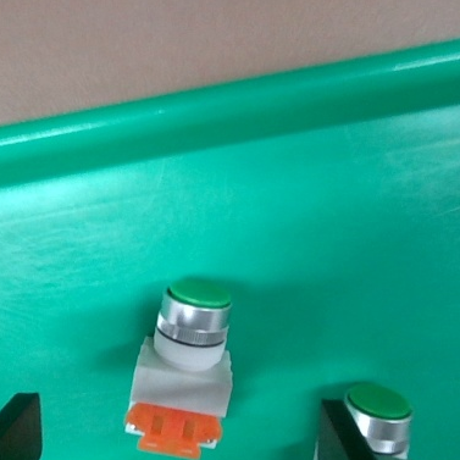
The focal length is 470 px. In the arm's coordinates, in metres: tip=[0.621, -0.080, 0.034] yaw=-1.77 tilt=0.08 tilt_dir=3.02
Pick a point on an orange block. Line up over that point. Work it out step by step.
Orange block: at (175, 428)
Going straight down, the gripper lands at: (181, 410)
Error right in the image ≈ -0.003 m
Error up in the image ≈ -0.008 m
Image right, in the arm's axes = (cos(yaw), sin(yaw)) = (cos(-1.77), sin(-1.77)) = (-0.198, -0.980)
Image up, in the arm's axes = (-sin(yaw), cos(yaw)) = (0.980, -0.198)
Move = error right · image right + error up · image up = -0.003 · (-0.198, -0.980) + (-0.008) · (0.980, -0.198) = (-0.007, 0.005) m
Target = tip + move = (0.621, -0.080) + (-0.007, 0.005) = (0.614, -0.075) m
Length of the move = √((-0.007)² + 0.005²) = 0.009 m
Lined up already (within 0.02 m)? 0.009 < 0.02, so yes
